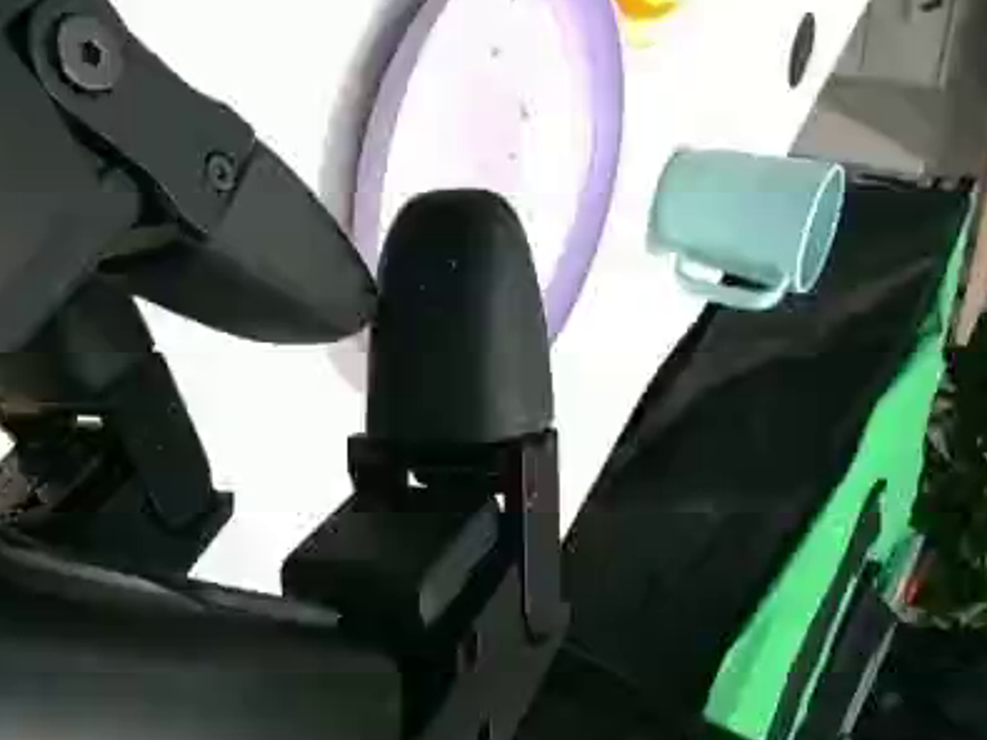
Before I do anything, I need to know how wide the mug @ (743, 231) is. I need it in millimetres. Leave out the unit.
115
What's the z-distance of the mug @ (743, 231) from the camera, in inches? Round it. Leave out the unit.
22
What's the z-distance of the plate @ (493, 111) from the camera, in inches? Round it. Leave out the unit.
16
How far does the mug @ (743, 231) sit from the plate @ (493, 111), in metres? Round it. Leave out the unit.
0.23
